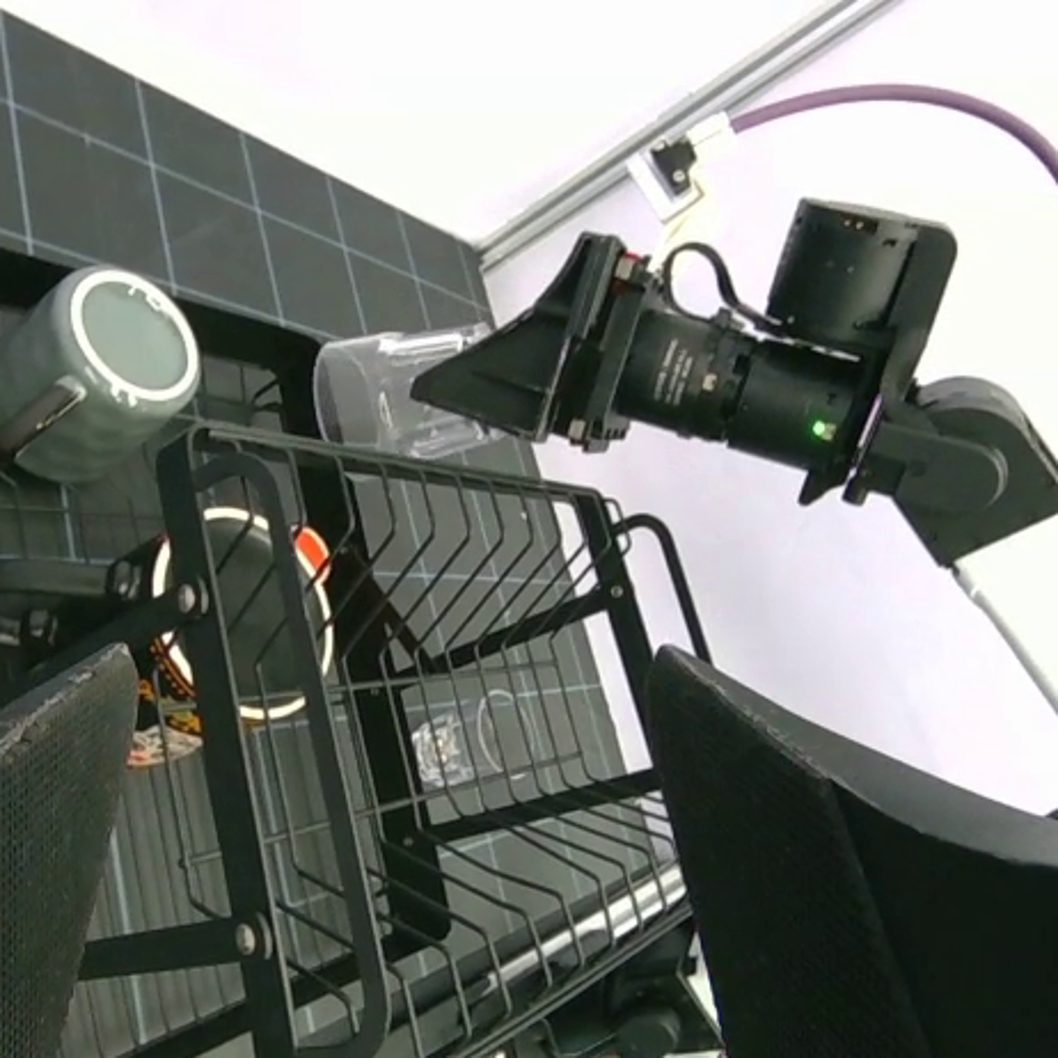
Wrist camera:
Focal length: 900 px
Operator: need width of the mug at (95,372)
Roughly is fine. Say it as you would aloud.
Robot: eight centimetres
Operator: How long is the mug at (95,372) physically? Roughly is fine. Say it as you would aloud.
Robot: twelve centimetres
